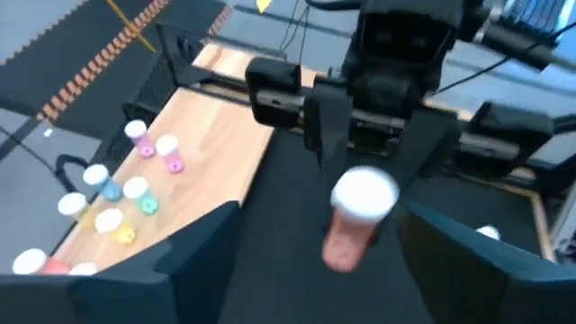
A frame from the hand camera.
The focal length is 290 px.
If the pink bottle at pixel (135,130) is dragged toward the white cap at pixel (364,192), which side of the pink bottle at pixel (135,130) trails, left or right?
left

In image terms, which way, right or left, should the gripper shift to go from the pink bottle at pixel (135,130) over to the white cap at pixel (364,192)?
right

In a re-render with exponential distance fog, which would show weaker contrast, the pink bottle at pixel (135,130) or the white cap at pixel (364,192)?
the pink bottle

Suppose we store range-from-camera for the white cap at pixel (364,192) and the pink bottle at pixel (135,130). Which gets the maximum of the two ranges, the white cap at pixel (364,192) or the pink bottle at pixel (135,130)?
the pink bottle

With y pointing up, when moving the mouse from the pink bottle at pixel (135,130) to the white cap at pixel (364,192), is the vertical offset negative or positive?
negative

